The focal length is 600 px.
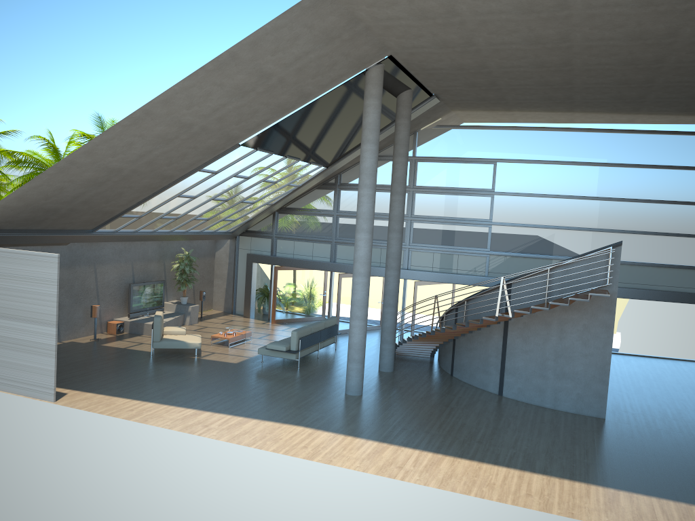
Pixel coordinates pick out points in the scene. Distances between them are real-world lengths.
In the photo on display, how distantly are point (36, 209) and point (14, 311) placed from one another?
7.46 feet

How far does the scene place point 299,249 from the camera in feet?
66.9

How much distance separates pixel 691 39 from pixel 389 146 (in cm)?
979

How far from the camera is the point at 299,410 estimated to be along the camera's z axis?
11.6m

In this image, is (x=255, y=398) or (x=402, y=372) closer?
(x=255, y=398)

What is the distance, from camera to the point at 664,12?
9.03 m

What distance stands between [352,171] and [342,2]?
10.0 meters

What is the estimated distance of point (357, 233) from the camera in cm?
1262

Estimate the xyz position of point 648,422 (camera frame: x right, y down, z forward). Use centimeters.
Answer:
(609, 329, 1219)

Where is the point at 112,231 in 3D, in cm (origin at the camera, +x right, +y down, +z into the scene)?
(-611, -75, 1563)

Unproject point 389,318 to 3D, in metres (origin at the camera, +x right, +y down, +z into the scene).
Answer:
(1.05, 1.43, 14.86)

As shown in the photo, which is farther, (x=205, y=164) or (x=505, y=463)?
(x=205, y=164)

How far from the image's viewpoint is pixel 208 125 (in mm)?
11890

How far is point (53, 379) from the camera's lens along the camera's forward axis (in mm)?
11140

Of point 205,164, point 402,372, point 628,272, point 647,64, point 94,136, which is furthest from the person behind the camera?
point 94,136

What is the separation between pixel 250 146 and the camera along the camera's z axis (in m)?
13.9

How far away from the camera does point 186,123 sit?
1140 centimetres

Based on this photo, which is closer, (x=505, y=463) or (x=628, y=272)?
(x=505, y=463)

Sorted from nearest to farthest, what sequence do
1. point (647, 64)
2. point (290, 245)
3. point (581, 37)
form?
1. point (581, 37)
2. point (647, 64)
3. point (290, 245)

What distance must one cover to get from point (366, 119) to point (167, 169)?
4513 millimetres

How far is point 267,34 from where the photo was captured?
9.51 meters

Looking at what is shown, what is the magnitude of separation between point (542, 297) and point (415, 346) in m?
3.98

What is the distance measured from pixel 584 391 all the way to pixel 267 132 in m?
8.73
